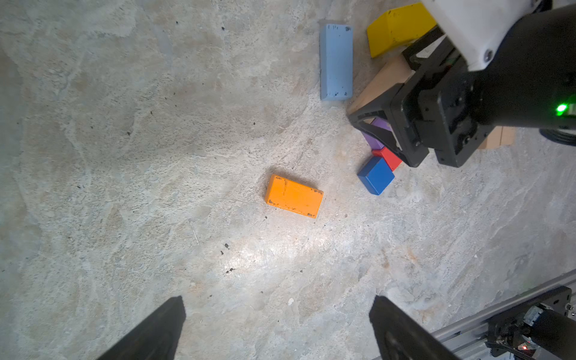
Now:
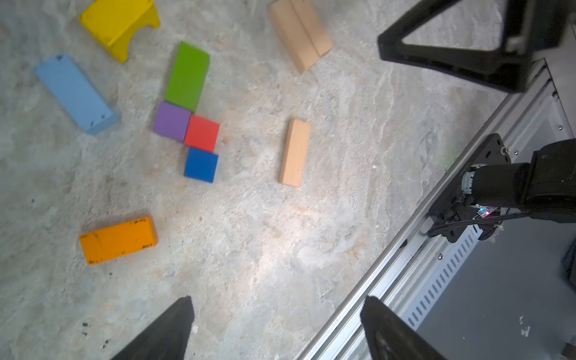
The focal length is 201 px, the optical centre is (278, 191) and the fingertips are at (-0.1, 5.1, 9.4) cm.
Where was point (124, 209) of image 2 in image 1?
[304, 173]
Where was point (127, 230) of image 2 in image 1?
[307, 193]
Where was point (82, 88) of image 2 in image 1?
[345, 63]
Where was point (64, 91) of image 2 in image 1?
[334, 57]
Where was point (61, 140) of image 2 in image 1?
[299, 89]
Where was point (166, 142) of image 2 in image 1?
[361, 139]
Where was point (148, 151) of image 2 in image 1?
[345, 138]
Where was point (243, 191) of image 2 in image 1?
[384, 214]
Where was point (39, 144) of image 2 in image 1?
[284, 82]
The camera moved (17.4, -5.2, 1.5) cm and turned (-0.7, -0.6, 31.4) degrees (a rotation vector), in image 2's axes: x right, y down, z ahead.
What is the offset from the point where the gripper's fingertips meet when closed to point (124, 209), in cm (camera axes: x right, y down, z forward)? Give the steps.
Same point in image 1: (304, 173)
Lens distortion: small
Corrected for the turn = (304, 173) rotated by (0.7, 0.6, -31.4) degrees = (292, 159)
Parallax in x = 292 - 124 = 168 px
Pixels from centre = 292 - 278 = 14 px
Depth = (focal length * move right - pixels from centre * move ahead) / parallax = (201 * 17.4 - 14 * 1.5) / 168 = (3497.4 - 21) / 168 = 3476.4 / 168 = 20.7 cm
Right of the camera: about -15.7 cm
Down from the camera: about 1.7 cm
From the fingertips = (right, down, depth) - fingertips = (-15.7, 1.7, 20.7) - (-0.1, 5.1, 9.4) = (-15.6, -3.4, 11.3) cm
If I closed now, would that point be between the fingertips? no
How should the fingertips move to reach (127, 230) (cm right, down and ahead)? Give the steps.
Same point in image 1: (307, 193)
Lens distortion: small
Corrected for the turn = (307, 193) rotated by (0.7, 0.6, -31.4) degrees = (305, 175)
Parallax in x = 305 - 127 = 178 px
Pixels from centre = 305 - 278 = 27 px
Depth = (focal length * move right - pixels from centre * move ahead) / parallax = (201 * 17.4 - 27 * 1.5) / 178 = (3497.4 - 40.5) / 178 = 3456.9 / 178 = 19.4 cm
Right of the camera: about -14.5 cm
Down from the camera: about 3.4 cm
From the fingertips = (right, down, depth) - fingertips = (-14.5, 3.4, 19.4) - (-0.1, 5.1, 9.4) = (-14.4, -1.7, 10.0) cm
If I closed now, would that point be between the fingertips? no
